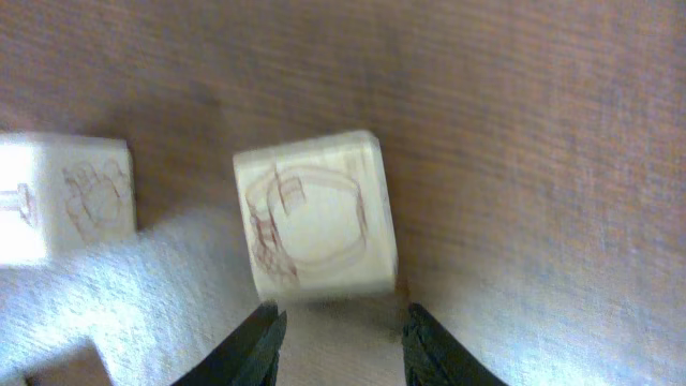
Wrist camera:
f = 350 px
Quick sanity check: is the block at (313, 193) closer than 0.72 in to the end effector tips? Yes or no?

no

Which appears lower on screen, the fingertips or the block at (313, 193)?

the fingertips

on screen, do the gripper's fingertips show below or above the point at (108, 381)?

above

